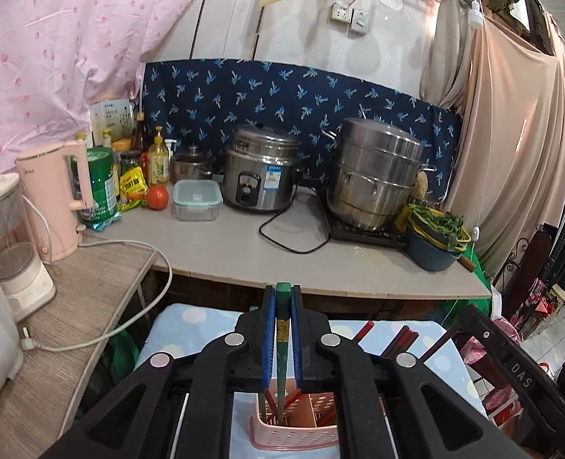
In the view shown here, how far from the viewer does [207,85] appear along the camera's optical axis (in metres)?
0.821

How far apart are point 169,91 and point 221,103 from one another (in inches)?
9.60

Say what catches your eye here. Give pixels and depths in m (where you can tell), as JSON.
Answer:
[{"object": "counter", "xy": [321, 257], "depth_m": 0.644}, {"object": "side shelf", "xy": [83, 289], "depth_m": 0.337}, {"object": "rice cooker", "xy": [259, 170], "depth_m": 0.705}, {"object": "pink kettle", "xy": [56, 198]}, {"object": "pink perforated utensil basket", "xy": [294, 439]}, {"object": "steel steamer pot", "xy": [377, 174], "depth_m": 0.633}]

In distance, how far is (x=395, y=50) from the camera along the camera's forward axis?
32.52 inches

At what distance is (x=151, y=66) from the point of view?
2.470 ft

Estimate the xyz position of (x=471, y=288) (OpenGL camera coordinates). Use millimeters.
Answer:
(647, -202, -629)

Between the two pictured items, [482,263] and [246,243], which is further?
[482,263]

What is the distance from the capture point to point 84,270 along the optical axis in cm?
37.5

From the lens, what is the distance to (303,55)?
0.857 meters

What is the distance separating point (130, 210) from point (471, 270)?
122.9 centimetres

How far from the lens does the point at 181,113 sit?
0.887 m

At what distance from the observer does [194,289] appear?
22.31 inches

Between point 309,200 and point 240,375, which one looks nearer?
point 240,375

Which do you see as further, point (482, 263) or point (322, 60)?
point (482, 263)

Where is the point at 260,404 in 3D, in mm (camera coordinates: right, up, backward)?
(-22, -180, -201)

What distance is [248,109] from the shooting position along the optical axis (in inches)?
34.63

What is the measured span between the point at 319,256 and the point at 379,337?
273mm

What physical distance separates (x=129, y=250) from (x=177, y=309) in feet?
0.570
